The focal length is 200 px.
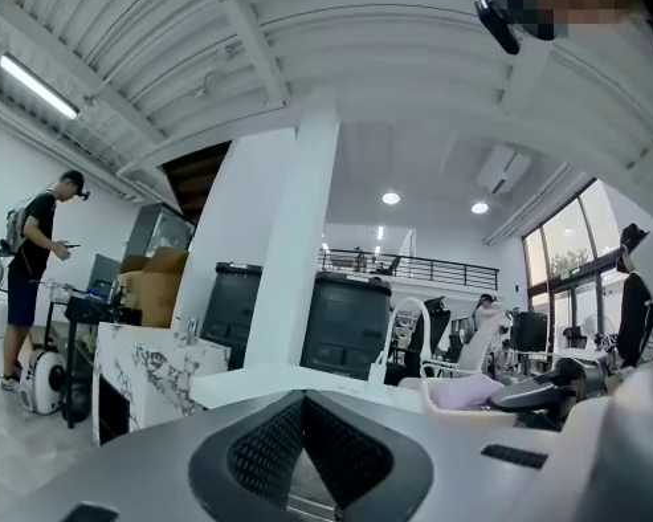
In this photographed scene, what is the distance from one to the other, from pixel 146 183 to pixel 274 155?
249.3 centimetres

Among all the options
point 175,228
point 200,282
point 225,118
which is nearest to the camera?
point 200,282

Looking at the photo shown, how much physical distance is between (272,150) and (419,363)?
111.99 inches

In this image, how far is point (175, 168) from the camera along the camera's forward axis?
241.0 cm

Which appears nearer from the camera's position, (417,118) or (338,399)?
(338,399)

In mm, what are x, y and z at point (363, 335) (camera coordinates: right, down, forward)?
(228, 441, 1131)

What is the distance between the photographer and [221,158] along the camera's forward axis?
2.25 meters

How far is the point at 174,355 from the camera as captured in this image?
1.752 ft

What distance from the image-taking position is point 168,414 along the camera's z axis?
45.8 cm

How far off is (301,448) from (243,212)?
6.965 feet

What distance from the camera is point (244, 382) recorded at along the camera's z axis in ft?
1.57

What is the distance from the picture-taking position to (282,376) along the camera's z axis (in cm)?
62.3

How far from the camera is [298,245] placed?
1.00m

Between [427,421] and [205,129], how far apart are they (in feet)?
8.76

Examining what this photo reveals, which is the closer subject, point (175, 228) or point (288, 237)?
point (288, 237)

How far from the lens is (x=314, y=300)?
1.19 metres

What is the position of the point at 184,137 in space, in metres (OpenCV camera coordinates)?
(-1.607, -1.540, 1.856)

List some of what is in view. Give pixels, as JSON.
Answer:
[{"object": "soap dish", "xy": [465, 395]}]
